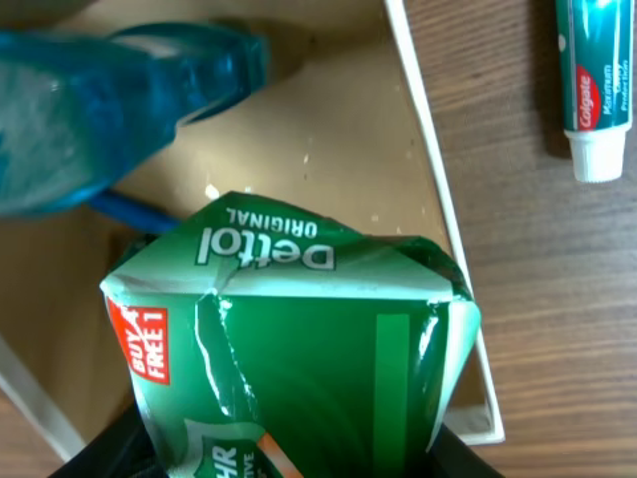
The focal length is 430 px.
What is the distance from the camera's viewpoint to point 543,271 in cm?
22.5

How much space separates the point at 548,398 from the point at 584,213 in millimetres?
121

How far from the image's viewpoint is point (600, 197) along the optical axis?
0.670 feet

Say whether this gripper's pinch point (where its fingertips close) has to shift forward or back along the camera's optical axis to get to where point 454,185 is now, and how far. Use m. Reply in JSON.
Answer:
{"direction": "forward", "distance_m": 0.115}

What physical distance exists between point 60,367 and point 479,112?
0.231 meters

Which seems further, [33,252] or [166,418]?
[33,252]

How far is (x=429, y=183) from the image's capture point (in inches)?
8.32

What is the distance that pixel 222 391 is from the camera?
6.1 cm

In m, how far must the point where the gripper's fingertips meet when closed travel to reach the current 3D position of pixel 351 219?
0.139

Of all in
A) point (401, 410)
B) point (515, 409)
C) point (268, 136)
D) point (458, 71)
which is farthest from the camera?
point (515, 409)

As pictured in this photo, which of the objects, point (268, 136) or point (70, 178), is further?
point (268, 136)

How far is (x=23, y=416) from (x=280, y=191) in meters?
0.322

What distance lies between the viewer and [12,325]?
0.181m

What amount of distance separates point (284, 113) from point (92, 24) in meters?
0.100

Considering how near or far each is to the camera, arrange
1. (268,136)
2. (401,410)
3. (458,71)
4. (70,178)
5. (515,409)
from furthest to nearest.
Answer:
(515,409) → (268,136) → (458,71) → (70,178) → (401,410)

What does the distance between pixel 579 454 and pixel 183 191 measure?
0.957ft

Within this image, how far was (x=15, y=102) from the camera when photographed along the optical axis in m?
0.077

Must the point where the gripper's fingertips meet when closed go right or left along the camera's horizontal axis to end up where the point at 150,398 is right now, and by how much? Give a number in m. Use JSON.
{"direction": "left", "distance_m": 0.018}

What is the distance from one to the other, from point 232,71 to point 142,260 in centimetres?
13.1

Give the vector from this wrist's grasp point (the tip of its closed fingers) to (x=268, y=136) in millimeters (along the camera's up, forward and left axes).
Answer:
(85, 115, 18)

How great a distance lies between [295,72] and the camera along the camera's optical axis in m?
0.194

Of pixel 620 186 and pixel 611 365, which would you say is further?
pixel 611 365

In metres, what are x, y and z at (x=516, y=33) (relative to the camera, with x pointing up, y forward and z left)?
(0.082, 0.177, -0.079)

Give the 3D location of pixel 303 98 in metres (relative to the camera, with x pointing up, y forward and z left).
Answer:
(0.065, 0.199, 0.007)

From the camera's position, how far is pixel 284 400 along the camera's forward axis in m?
0.062

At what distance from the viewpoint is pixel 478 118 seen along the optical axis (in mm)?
194

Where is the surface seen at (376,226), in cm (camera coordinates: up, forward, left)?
(0.6, 22.5, -2.9)
